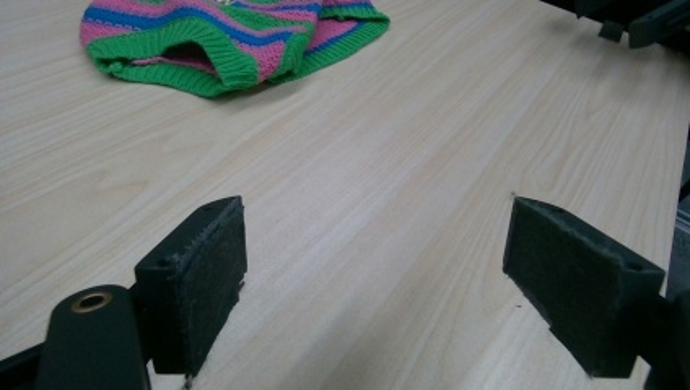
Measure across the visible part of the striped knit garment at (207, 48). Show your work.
Real size ≈ 19.0 cm
Edges: (87, 48), (357, 48)
Size in the image = 357 - 87 = 270 px
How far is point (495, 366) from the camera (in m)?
0.142
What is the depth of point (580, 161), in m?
0.230
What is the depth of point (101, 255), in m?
0.154
